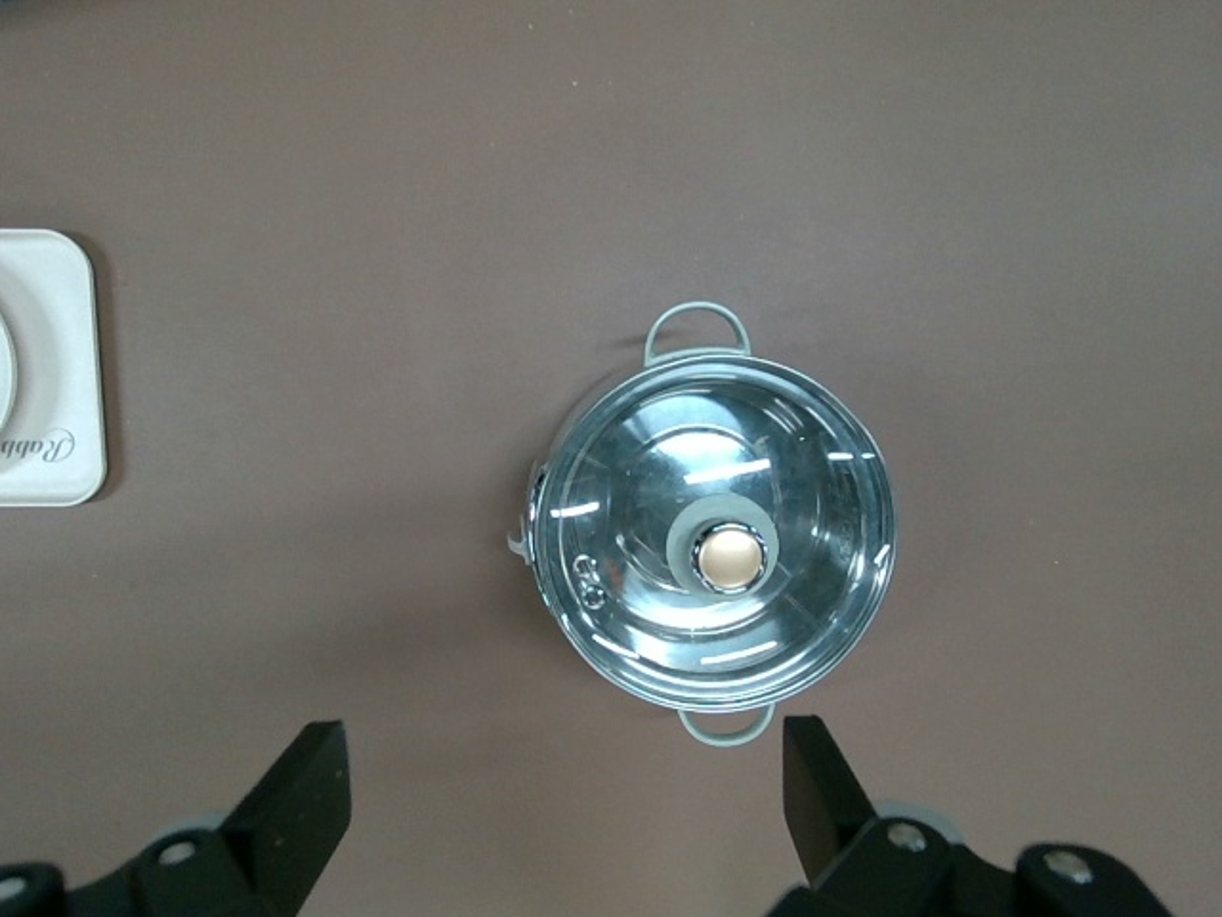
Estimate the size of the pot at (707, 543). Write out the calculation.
Real span ~ 24.2 cm
Opposite edges: (592, 665), (834, 395)
Apparent span = sqrt((834 - 592)**2 + (665 - 395)**2) = 363 px
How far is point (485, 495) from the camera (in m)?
0.616
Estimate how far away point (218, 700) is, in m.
0.631
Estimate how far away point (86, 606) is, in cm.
61.9
